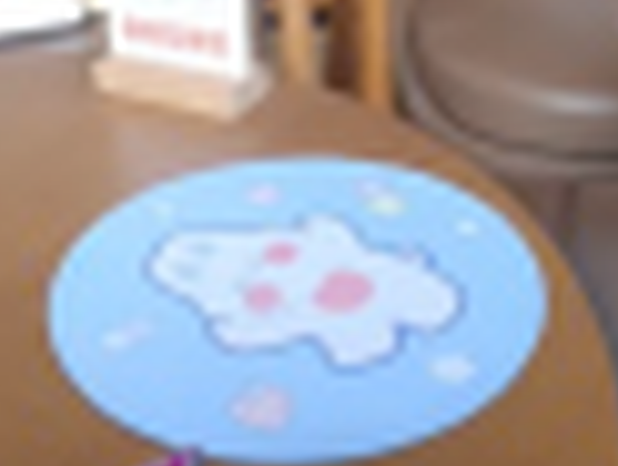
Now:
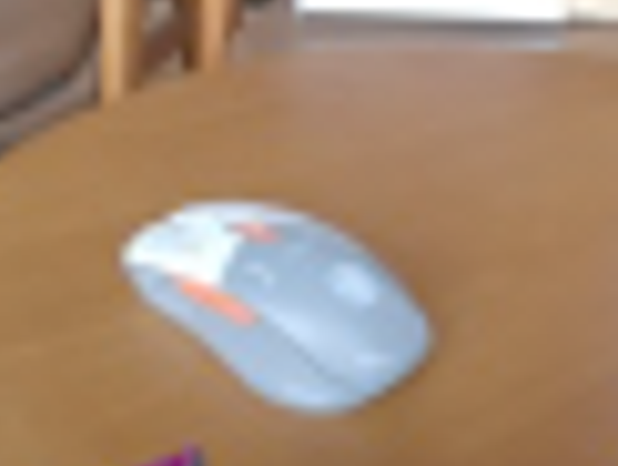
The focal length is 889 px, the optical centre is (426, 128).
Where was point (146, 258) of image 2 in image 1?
out of view
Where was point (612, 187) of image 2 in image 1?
out of view
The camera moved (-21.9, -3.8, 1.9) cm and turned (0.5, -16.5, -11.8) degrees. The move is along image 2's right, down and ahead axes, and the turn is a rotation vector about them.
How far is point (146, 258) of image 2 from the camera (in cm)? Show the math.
Match in image 1: out of view, so can't triangulate
Depth: about 33.5 cm
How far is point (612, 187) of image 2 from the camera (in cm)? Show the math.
Match in image 1: out of view, so can't triangulate
Depth: about 45.8 cm
